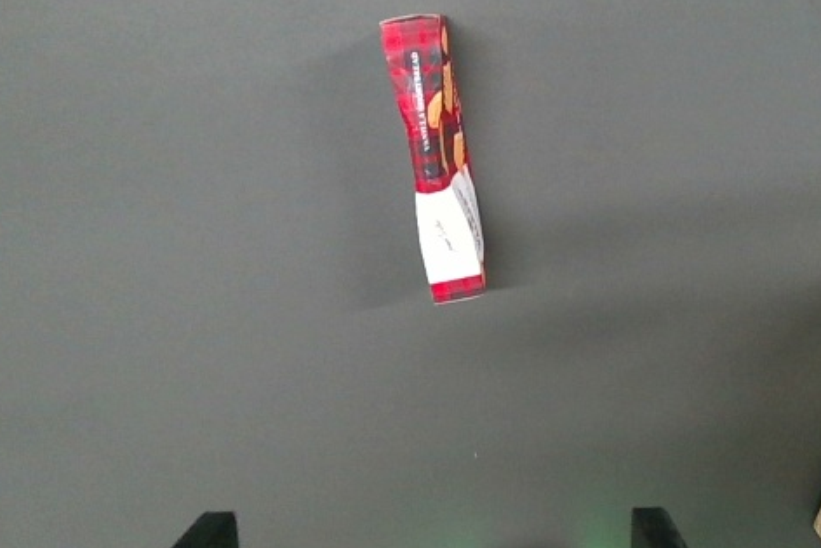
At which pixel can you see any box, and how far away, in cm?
(439, 159), 49cm
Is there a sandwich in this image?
no
